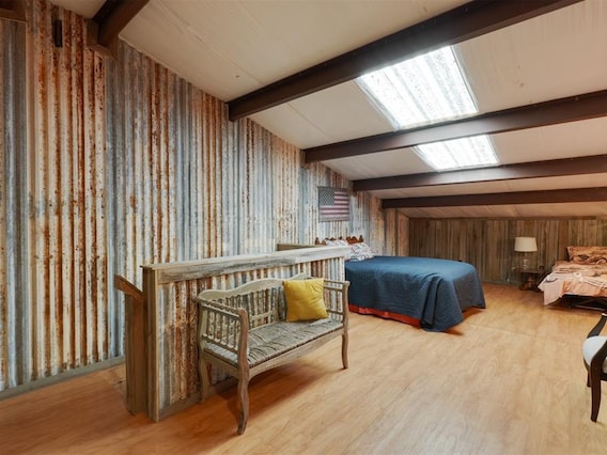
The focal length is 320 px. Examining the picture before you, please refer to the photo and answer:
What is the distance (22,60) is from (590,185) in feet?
22.9

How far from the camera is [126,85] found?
3.00 m

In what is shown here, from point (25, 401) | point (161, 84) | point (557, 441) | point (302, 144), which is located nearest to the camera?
point (557, 441)

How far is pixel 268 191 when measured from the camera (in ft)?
14.7

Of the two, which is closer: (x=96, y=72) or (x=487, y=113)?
(x=96, y=72)

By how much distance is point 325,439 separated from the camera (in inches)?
75.1

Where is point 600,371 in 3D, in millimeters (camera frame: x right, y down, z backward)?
(1870, 906, -2042)

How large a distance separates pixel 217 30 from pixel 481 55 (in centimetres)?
210

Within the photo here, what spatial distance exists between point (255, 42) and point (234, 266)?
6.11 feet

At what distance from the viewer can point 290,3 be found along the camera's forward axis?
2215 mm

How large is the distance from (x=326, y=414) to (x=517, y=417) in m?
1.27

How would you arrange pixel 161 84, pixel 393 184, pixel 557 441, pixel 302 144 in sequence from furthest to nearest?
pixel 393 184, pixel 302 144, pixel 161 84, pixel 557 441

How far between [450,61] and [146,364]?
335cm

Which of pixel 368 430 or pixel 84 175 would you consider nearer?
pixel 368 430

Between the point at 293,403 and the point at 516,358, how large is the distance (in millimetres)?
2216

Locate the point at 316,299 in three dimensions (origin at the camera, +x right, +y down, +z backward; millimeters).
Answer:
(118, 640, -2840)

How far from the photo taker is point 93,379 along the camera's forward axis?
2.64 m

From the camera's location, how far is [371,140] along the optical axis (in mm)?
4294

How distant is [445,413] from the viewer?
2.17 m

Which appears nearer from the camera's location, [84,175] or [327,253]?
[84,175]

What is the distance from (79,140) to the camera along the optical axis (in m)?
2.71

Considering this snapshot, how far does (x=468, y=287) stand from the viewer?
14.6 feet

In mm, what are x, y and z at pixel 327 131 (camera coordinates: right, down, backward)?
(321, -1284, -4290)
